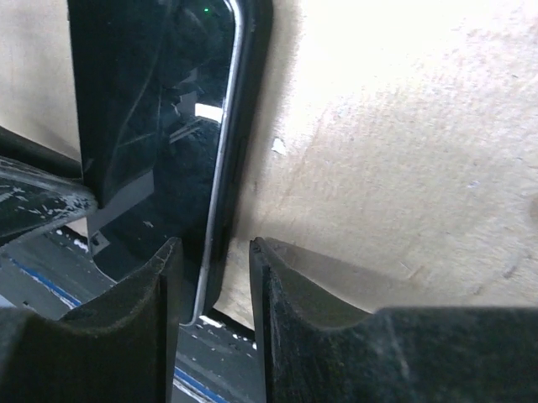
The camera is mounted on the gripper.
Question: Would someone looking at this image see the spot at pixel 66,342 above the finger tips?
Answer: no

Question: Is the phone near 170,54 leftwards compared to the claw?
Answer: yes

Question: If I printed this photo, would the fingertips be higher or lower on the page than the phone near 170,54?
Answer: lower

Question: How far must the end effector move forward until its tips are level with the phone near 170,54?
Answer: ~3.0 centimeters

